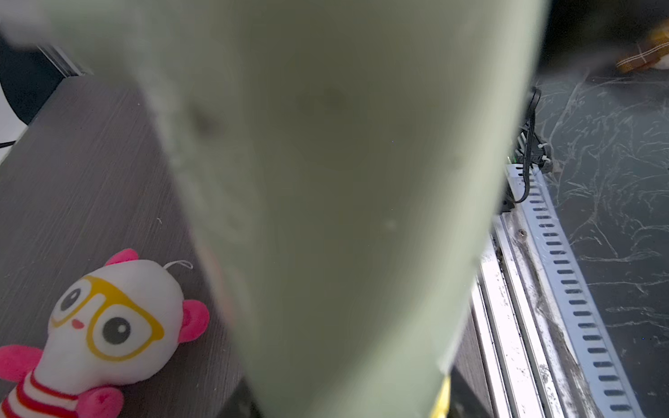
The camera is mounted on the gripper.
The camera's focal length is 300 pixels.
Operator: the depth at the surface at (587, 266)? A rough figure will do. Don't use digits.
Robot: Thirty-four centimetres
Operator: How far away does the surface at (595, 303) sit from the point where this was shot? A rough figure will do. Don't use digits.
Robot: Thirty-two centimetres
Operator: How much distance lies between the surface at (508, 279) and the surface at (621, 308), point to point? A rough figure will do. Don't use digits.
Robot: Eleven centimetres
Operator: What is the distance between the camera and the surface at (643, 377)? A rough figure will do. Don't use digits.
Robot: Twenty-eight centimetres
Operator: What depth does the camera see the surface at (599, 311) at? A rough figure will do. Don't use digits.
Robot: Thirty-one centimetres
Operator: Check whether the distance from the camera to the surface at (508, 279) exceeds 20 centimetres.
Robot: Yep
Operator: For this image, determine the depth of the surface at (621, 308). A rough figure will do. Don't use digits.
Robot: Thirty-one centimetres
